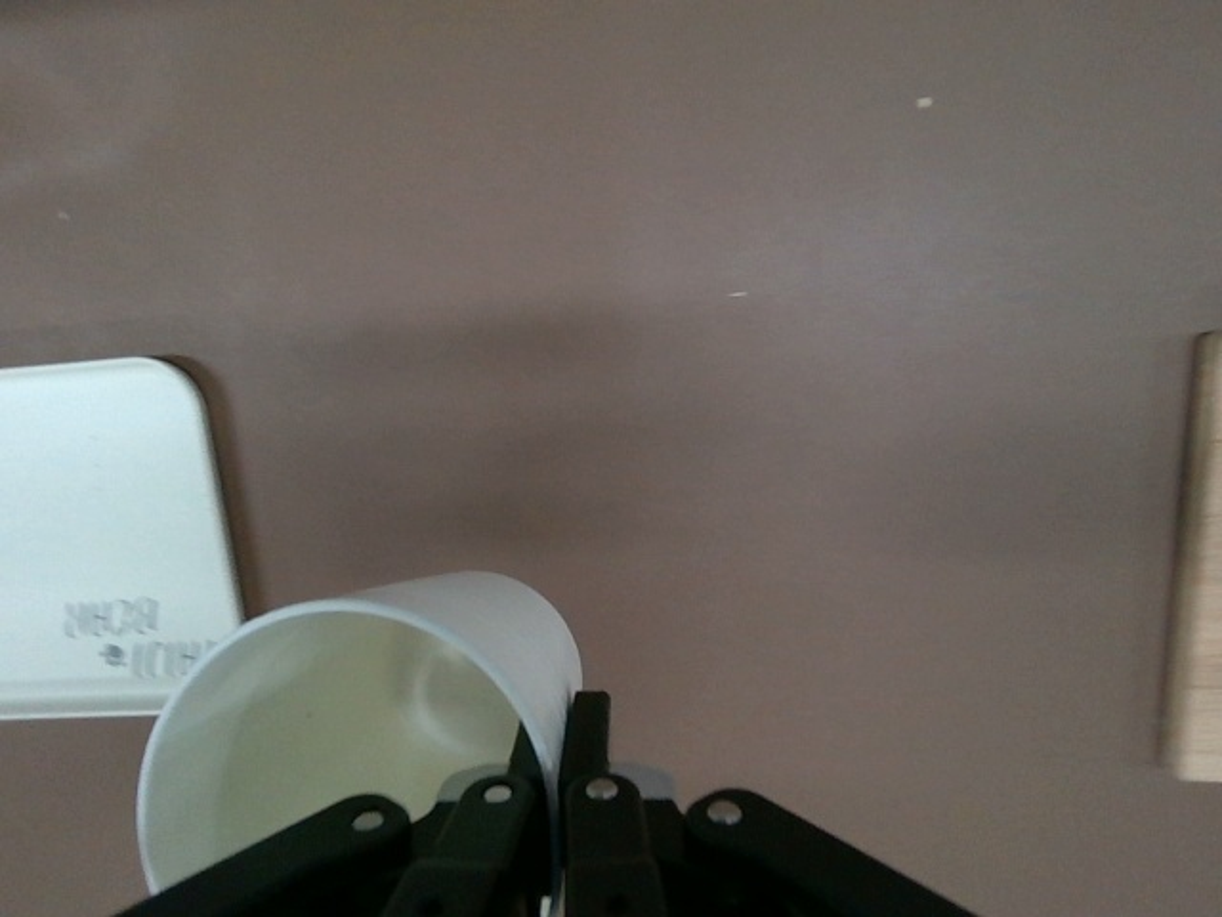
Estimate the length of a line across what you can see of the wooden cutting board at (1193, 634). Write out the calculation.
True span ≈ 19.7 cm
Opposite edges: (1193, 413), (1193, 778)
Apparent span = 778 - 413 = 365 px
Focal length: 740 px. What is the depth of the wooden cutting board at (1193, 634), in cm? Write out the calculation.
Distance from the camera = focal length × true span / apparent span = 740 × 19.7 / 365 = 39.9 cm
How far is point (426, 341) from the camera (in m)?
0.407
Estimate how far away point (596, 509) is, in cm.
41.5
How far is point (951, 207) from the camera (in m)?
0.366
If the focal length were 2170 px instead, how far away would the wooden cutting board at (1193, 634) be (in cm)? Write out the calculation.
Distance from the camera = focal length × true span / apparent span = 2170 × 19.7 / 365 = 117.1 cm
